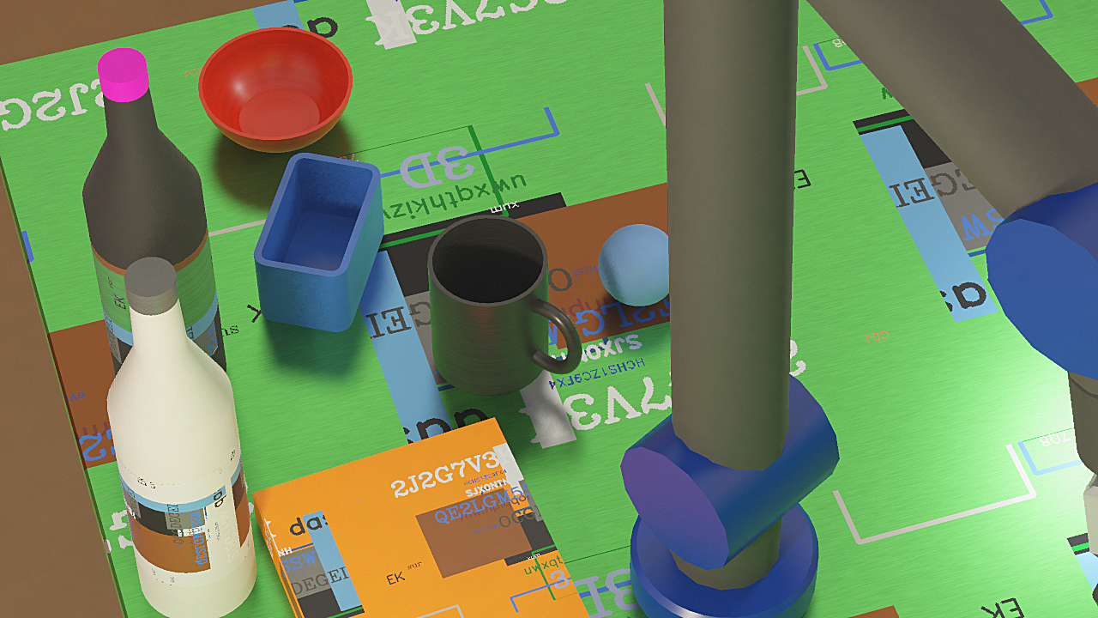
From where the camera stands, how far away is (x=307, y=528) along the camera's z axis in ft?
6.660

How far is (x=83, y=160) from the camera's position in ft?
7.447

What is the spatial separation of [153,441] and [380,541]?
210 mm

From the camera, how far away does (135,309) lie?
5.945ft

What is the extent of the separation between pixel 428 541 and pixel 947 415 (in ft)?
1.207

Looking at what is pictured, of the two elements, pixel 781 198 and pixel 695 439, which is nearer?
pixel 781 198

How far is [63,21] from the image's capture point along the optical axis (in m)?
3.334

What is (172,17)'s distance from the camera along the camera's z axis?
3.336 metres

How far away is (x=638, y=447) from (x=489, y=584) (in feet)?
0.524

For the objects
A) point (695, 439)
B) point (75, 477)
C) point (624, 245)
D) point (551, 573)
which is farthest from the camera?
point (75, 477)

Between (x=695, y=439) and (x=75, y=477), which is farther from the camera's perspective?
(x=75, y=477)

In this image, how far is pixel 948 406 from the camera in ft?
6.966

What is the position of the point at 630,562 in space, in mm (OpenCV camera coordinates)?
(53, 163, 2015)

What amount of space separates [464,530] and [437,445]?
0.233 feet

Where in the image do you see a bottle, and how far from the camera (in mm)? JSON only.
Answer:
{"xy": [179, 458], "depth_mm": 1881}

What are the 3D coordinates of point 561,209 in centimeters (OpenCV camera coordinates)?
(0.9, -7.1, 223.7)

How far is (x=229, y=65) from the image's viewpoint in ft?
7.516

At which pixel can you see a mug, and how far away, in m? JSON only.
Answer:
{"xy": [497, 330], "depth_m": 2.077}

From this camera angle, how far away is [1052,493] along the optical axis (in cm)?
207.7
